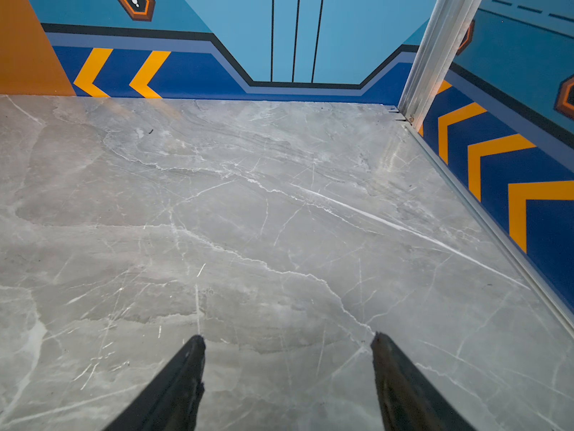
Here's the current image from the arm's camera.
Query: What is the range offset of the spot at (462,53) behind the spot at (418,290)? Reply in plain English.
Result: Estimated 6.4 in.
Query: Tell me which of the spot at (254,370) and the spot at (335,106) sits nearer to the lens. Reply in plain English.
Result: Looks like the spot at (254,370).
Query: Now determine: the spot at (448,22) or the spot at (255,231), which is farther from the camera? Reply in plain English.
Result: The spot at (448,22).
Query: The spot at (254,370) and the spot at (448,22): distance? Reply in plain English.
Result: Close to 19.5 in.
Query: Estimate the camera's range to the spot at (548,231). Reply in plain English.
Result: That's 10.6 in.
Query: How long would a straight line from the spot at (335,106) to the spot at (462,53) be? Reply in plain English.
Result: Straight line: 7.9 in.
